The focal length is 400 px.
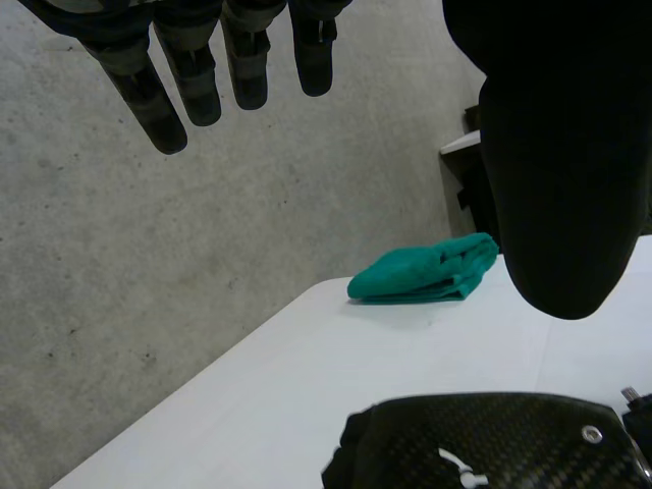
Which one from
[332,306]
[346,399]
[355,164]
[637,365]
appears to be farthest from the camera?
[355,164]

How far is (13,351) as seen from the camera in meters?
0.500

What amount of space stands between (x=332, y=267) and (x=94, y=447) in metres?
0.598

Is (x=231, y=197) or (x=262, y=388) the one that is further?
(x=231, y=197)

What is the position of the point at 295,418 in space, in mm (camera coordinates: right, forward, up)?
(-35, 448, -192)

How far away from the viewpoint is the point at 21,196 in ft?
1.732

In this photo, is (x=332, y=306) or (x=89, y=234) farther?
(x=332, y=306)

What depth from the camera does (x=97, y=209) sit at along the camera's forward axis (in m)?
0.598

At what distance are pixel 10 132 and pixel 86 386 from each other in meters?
0.358

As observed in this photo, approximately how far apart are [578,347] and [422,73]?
1.314m

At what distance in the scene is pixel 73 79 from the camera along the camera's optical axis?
1.954 feet

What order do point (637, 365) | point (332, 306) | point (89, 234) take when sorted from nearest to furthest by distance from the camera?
point (637, 365)
point (89, 234)
point (332, 306)

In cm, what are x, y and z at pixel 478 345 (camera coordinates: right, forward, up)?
(17.5, 46.1, -11.3)

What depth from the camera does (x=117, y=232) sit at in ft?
2.022

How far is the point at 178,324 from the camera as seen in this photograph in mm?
669

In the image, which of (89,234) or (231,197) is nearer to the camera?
(89,234)

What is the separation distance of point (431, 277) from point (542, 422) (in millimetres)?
546

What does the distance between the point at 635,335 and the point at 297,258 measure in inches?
25.01

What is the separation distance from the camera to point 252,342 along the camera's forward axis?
2.387 feet

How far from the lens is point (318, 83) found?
0.606 feet

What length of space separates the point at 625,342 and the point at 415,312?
0.272 meters

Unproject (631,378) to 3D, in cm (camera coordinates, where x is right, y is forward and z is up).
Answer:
(25.6, 33.3, -11.0)

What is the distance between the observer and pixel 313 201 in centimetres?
96.6
